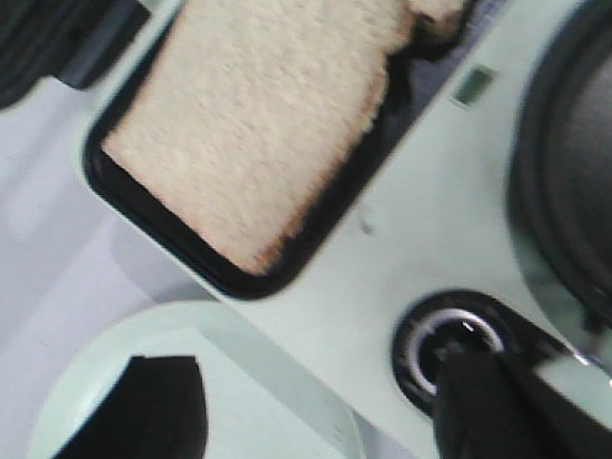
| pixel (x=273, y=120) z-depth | 248 mm. |
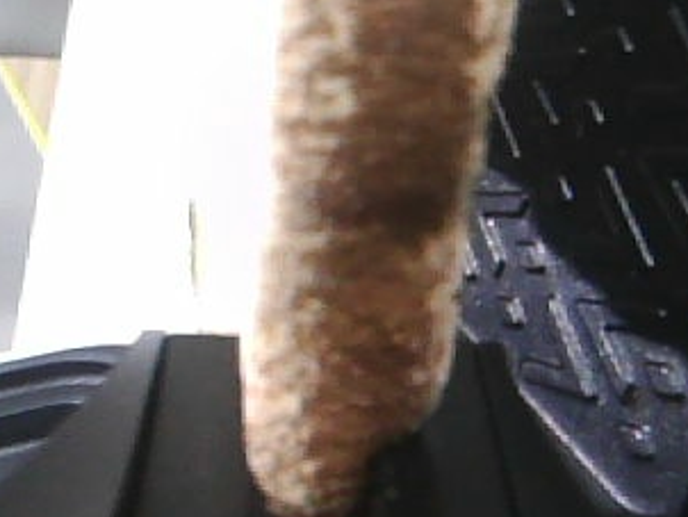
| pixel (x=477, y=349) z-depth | 110 mm. |
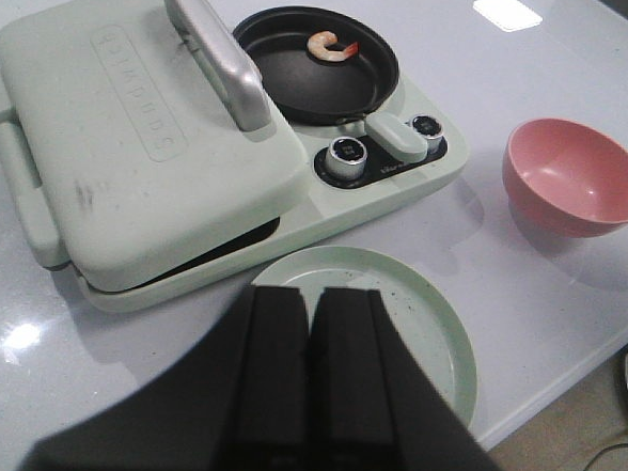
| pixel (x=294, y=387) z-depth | 83 mm. |
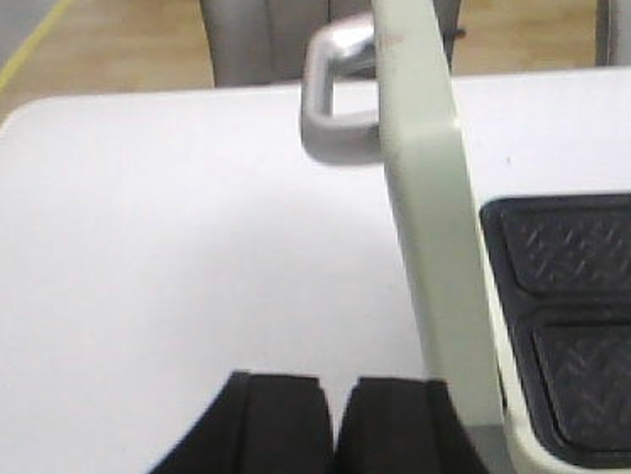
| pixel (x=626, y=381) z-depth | 456 mm. |
